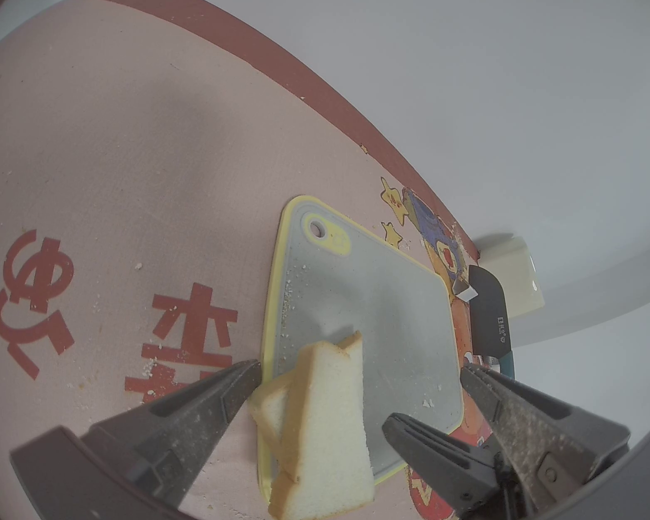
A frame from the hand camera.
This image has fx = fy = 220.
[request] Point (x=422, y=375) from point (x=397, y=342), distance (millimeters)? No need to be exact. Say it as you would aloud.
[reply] forty-eight millimetres
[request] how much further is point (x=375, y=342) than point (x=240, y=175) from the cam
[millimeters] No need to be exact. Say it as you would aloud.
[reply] twenty-two millimetres
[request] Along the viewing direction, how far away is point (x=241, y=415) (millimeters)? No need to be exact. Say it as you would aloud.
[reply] eighty-two millimetres
